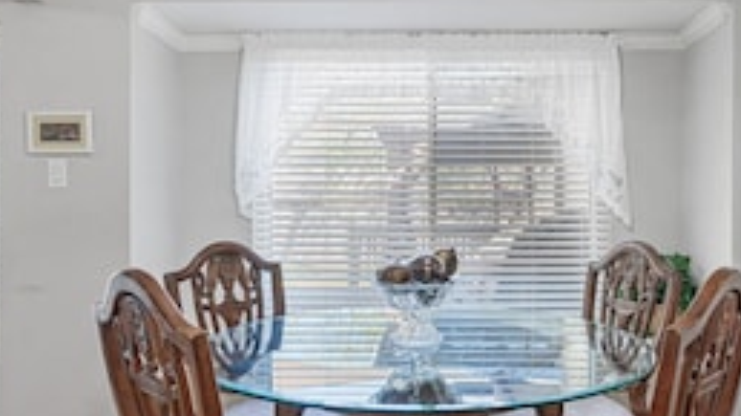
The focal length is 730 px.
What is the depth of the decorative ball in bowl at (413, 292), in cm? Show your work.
Edges: (417, 254), (417, 348)
Physical span: about 28.7 cm
Span in pixels = 348 - 254 = 94 px
Depth = focal length * physical span / span in pixels = 730 * 28.7 / 94 = 222.9 cm
